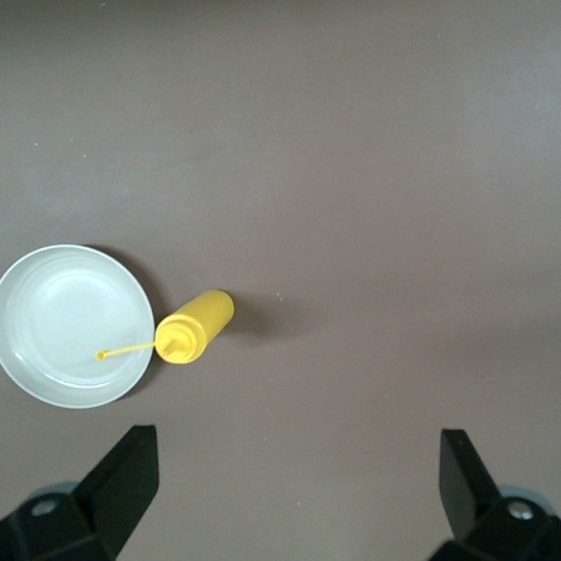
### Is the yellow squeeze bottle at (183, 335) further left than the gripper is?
yes

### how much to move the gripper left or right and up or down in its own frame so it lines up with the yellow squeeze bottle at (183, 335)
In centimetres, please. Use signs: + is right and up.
[-12.4, -3.7]

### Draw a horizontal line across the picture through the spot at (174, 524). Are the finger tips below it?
no

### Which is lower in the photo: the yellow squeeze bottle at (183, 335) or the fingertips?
the fingertips

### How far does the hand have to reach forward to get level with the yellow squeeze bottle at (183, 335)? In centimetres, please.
27.2

